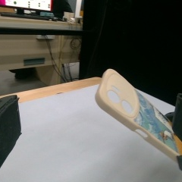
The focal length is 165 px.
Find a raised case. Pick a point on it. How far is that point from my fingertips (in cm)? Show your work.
Where the fingertips would meet: pixel (93, 101), depth ≈ 11.4 cm
Raised case: pixel (134, 114), depth ≈ 20.1 cm
Ahead = object depth − fingertip depth = 20.1 − 11.4 = 8.7 cm
Right of the fingertips ≈ 5.8 cm
Down from the fingertips ≈ 2.1 cm
Total distance = √(ahead² + right² + down²) = √(8.7² + 5.8² + 2.1²) = 10.7 cm
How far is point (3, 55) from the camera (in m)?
1.370
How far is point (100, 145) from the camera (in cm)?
32.8
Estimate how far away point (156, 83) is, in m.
1.309
